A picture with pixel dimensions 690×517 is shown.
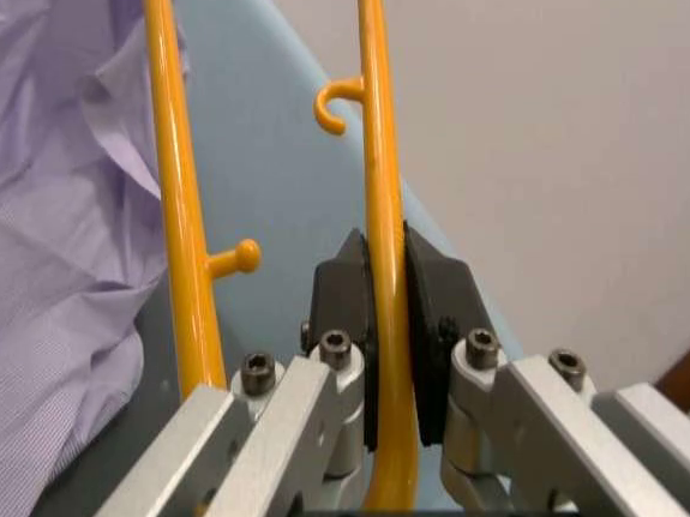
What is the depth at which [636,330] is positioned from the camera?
0.632 meters

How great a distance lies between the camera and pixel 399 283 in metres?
0.120

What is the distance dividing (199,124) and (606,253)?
75.9 cm

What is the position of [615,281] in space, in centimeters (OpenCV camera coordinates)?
(45.3, 2.9, 64.3)

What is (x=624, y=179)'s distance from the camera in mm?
647

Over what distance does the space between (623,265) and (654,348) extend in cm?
11.0

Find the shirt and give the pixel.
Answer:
(52, 259)

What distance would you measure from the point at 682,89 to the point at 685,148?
2.98 inches

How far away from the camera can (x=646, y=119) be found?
2.122 feet

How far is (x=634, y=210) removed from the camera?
0.642m

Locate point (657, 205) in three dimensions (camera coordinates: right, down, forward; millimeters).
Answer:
(518, -66, 635)

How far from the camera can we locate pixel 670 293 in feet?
2.047

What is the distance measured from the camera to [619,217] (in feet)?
2.119

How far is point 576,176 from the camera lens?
0.664 meters

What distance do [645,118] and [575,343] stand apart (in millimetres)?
309
